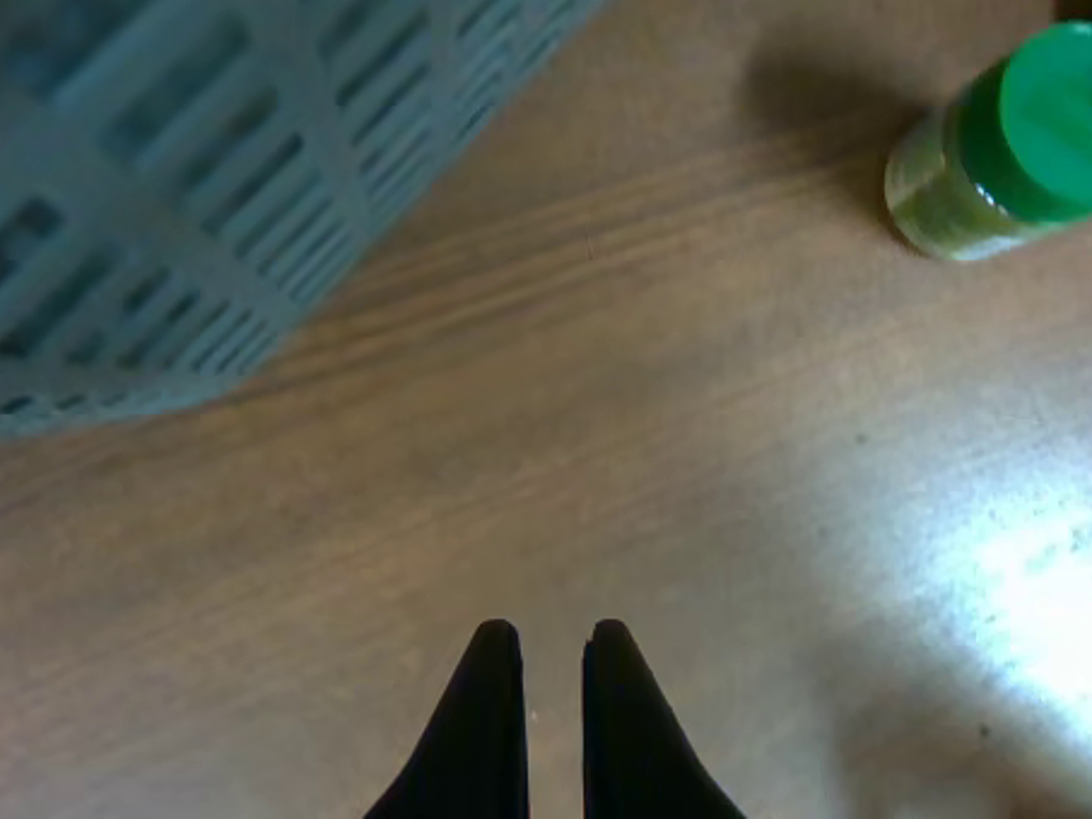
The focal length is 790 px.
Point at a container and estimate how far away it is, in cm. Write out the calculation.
Location: (1044, 145)
Opposite edges: (979, 79), (1074, 221)
Apparent size = sqrt((1074 - 979)^2 + (221 - 79)^2) = 171 px
Real size ≈ 6.0 cm
Distance from the camera = focal length * real size / apparent size = 790 * 6.0 / 171 = 27.7 cm
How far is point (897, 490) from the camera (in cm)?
33.7
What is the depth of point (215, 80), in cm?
11.4
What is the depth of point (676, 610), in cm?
32.2
